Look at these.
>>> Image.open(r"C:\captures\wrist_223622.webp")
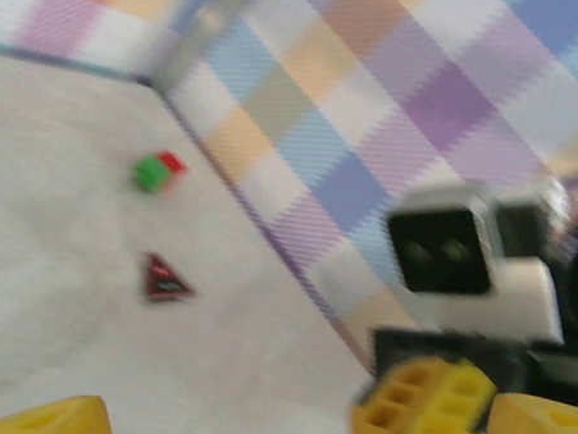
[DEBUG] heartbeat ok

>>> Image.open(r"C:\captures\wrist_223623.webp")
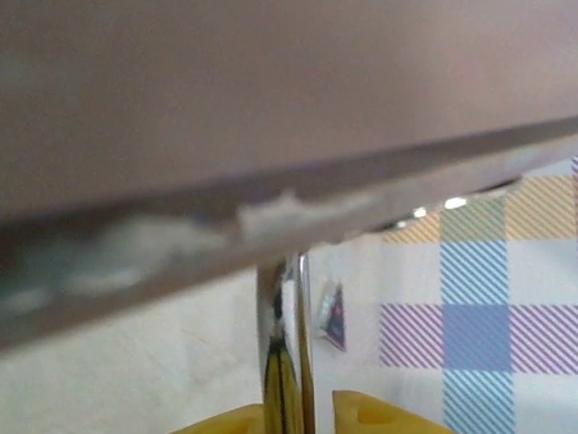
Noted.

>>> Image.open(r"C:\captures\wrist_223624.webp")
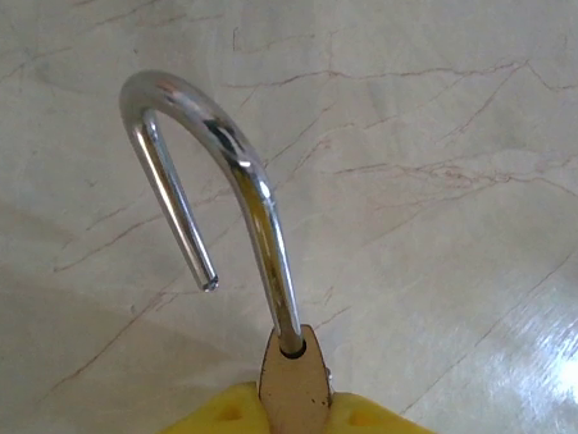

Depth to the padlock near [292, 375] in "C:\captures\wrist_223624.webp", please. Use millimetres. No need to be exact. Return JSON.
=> {"estimate_mm": 87}
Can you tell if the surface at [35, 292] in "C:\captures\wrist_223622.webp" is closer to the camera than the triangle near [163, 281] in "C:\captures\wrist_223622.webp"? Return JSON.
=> {"estimate": true}
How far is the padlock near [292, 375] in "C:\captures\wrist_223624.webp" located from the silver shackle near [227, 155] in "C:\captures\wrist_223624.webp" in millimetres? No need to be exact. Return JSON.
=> {"estimate_mm": 41}
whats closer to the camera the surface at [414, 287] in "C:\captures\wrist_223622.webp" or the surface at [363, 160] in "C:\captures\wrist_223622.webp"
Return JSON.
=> {"estimate": "surface at [414, 287] in \"C:\\captures\\wrist_223622.webp\""}
